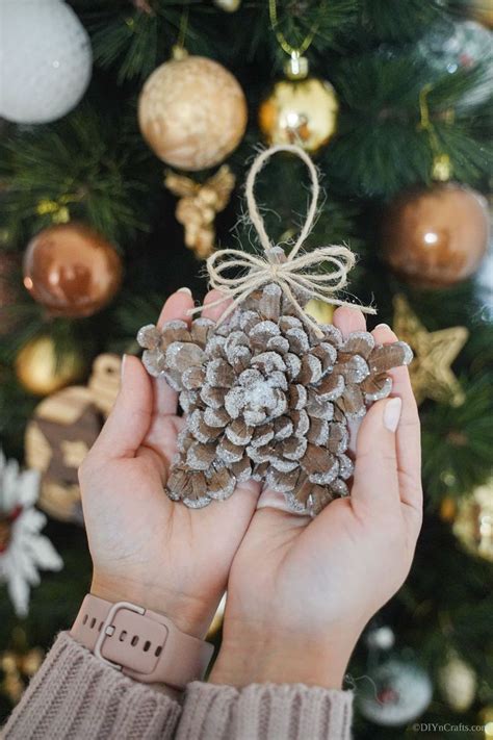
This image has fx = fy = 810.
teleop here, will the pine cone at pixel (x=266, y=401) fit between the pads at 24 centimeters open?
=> yes
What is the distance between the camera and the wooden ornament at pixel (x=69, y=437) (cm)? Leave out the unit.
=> 44.8
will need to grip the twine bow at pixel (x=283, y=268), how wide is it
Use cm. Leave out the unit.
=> 8.5
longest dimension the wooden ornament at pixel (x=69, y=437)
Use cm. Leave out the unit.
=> 9.0
